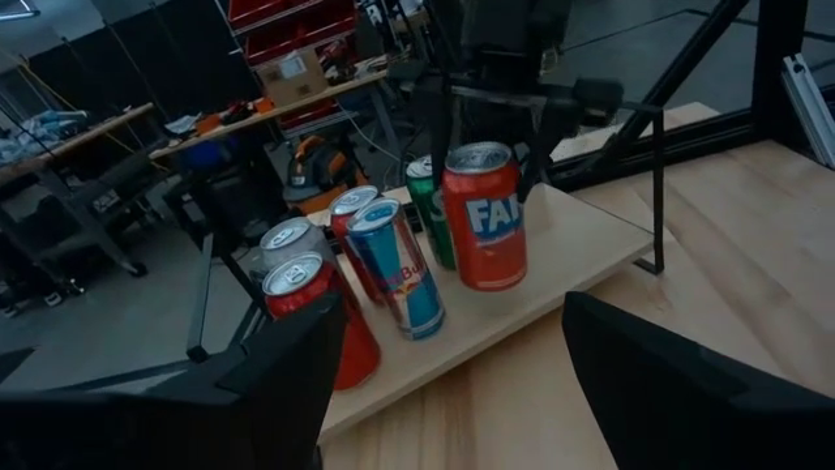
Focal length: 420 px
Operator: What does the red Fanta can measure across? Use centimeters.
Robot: Roughly 6.2 centimetres.
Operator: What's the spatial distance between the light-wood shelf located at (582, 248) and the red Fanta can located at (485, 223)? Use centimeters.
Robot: Roughly 16.8 centimetres.
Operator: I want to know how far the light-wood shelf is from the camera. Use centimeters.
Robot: Roughly 45.1 centimetres.
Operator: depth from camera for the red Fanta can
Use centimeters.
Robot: Roughly 33.7 centimetres.
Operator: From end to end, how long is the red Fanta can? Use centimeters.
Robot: Roughly 12.7 centimetres.
